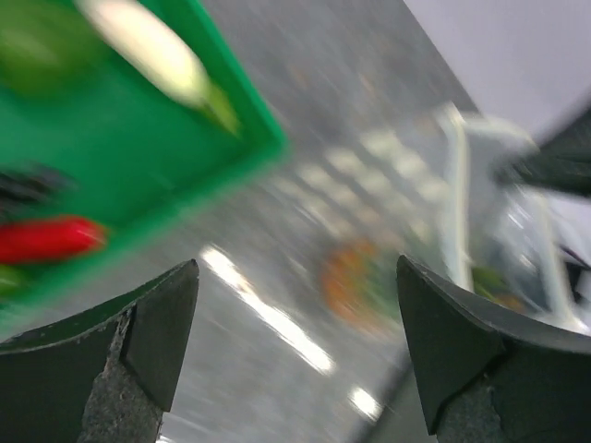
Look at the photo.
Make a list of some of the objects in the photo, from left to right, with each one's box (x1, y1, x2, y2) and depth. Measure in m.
green plastic bin: [0, 0, 284, 338]; 0.363 m
red toy vegetable: [0, 216, 105, 264]; 0.288 m
green toy vegetable: [0, 0, 105, 96]; 0.290 m
green toy vegetable: [0, 265, 27, 302]; 0.275 m
white toy vegetable: [78, 0, 238, 133]; 0.327 m

